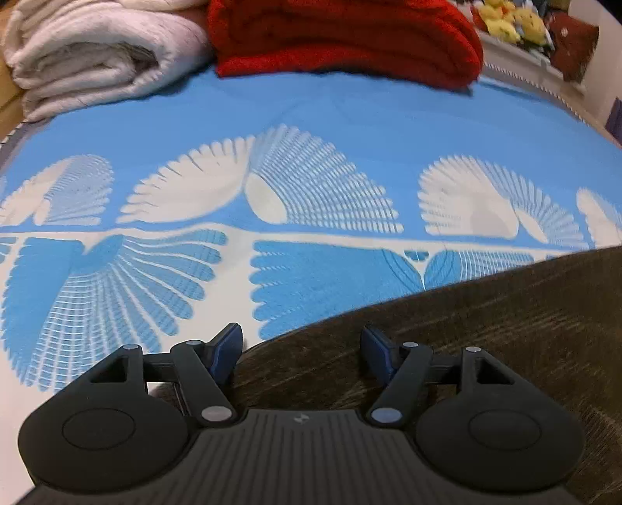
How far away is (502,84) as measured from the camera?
1.953 ft

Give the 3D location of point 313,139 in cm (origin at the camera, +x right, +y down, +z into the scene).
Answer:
(1.0, -13.8, 31.4)

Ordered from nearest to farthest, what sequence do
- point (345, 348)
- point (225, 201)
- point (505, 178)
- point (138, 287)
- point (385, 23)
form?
point (345, 348) < point (138, 287) < point (225, 201) < point (505, 178) < point (385, 23)

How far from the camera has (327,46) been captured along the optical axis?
42.7 cm

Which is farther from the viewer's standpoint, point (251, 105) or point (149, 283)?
point (251, 105)

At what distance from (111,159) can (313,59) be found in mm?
385

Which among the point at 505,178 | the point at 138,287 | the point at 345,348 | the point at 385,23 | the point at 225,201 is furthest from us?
the point at 385,23

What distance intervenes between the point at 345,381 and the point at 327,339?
25mm

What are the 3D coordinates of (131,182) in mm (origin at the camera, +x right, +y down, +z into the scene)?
(-186, -83, 266)

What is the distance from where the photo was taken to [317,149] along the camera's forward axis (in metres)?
0.300

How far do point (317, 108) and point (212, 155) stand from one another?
17.2cm

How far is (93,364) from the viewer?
0.499ft

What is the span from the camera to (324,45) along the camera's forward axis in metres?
0.426

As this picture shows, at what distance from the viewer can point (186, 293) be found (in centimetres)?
19.2

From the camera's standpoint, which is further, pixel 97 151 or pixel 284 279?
pixel 97 151

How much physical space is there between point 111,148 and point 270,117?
0.742ft

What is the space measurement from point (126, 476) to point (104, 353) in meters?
0.163

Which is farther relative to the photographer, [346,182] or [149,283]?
[346,182]

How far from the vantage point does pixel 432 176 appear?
285 mm

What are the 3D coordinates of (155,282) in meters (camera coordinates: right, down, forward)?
(-0.110, 0.017, 0.195)

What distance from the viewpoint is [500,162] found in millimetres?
325

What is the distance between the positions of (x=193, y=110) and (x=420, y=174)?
328 millimetres

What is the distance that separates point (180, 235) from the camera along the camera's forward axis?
22.3cm
